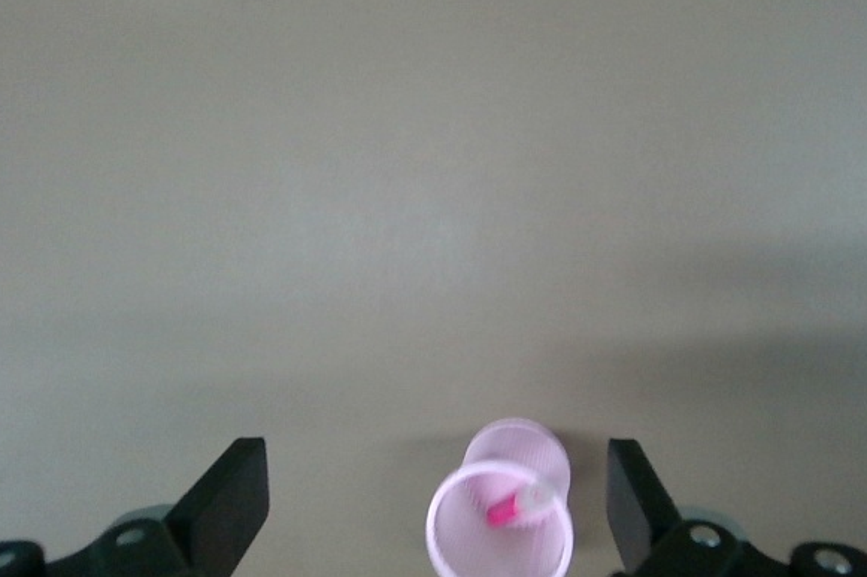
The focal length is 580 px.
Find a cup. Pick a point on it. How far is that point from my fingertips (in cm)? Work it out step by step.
Where the fingertips would meet: at (438, 473), depth ~ 16.4 cm
Cup: at (500, 547), depth ~ 40.8 cm
Forward = object depth - fingertip depth = 40.8 - 16.4 = 24.4 cm
Right of the fingertips ~ 2.9 cm
Down from the fingertips ~ 14.5 cm
Straight-line distance = sqrt(forward**2 + right**2 + down**2) = sqrt(24.4**2 + 2.9**2 + 14.5**2) = 28.5 cm
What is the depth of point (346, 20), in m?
0.461
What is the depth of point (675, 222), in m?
0.420
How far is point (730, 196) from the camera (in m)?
0.413
